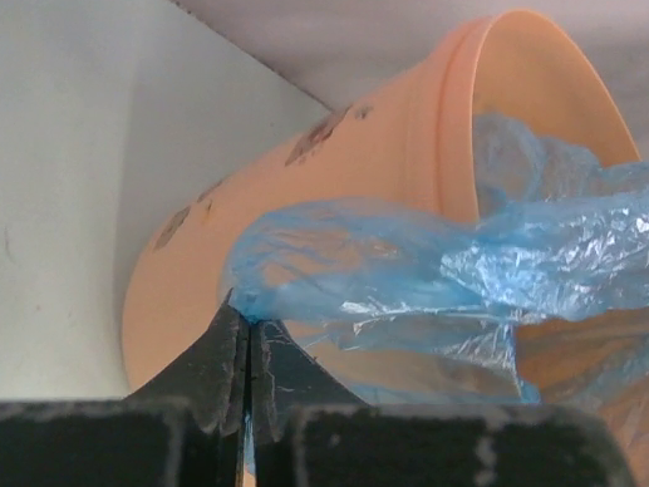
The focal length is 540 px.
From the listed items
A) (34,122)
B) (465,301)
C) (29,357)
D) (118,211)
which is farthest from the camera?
(118,211)

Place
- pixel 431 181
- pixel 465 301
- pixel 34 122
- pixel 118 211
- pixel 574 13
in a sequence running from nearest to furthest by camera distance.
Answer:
pixel 465 301
pixel 431 181
pixel 34 122
pixel 118 211
pixel 574 13

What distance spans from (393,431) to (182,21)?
0.444m

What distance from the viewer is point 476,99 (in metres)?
0.299

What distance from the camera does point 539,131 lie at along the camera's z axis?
316 mm

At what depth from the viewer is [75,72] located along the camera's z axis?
0.339 meters

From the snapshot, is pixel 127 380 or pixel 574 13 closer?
pixel 127 380

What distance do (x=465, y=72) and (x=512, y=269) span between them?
0.071 meters

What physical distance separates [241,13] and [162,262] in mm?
252

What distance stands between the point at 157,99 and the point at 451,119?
0.271m

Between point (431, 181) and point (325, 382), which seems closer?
point (325, 382)

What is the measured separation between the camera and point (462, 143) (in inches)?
6.81

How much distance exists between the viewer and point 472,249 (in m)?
0.143

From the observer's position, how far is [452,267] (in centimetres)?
14.0

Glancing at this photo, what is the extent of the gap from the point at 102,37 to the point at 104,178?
0.345 feet

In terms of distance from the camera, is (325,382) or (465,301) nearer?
(325,382)

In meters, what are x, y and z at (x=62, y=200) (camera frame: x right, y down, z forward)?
(-0.161, -0.027, 0.313)

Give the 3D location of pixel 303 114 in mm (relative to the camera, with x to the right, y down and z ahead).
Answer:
(-21, -120, 503)

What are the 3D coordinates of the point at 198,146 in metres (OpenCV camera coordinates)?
(-0.096, -0.074, 0.403)

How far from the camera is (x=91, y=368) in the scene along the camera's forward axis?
0.995 ft

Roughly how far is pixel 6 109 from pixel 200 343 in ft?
0.897

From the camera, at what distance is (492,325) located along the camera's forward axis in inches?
5.84

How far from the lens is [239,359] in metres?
0.097
